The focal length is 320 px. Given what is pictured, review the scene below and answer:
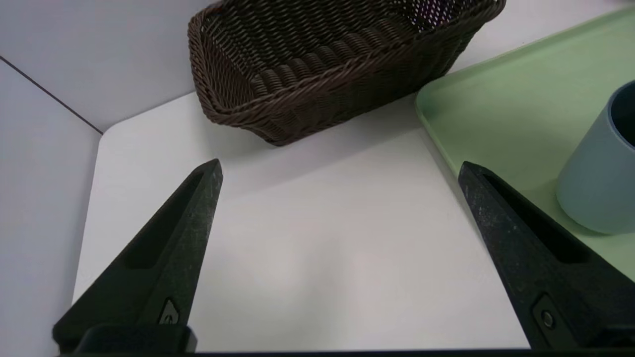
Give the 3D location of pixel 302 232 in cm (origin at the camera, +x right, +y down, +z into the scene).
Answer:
(-1.4, 5.2, 31.9)

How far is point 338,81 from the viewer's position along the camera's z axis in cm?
27.8

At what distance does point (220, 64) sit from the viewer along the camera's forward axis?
1.230 feet

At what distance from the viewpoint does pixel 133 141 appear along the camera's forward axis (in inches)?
18.27

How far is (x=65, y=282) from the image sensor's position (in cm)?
36.2

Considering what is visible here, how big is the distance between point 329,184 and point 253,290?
0.426 feet

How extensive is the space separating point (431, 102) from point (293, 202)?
7.42 inches

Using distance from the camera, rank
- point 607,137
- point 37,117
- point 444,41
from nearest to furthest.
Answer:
point 607,137 → point 444,41 → point 37,117

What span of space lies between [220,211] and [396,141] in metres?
0.21

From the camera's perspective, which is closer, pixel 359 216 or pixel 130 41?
pixel 359 216

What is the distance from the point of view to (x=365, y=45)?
41.7 centimetres

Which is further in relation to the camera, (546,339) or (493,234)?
(493,234)

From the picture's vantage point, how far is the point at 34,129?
0.39 meters

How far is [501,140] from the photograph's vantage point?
311 millimetres

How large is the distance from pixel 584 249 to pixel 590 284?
1.3cm

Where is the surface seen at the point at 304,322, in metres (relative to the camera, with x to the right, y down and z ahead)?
(-0.011, 0.122, 0.275)

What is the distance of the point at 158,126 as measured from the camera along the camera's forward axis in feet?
1.53

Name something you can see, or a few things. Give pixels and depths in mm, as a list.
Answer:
- counter [307,237]: 314 mm
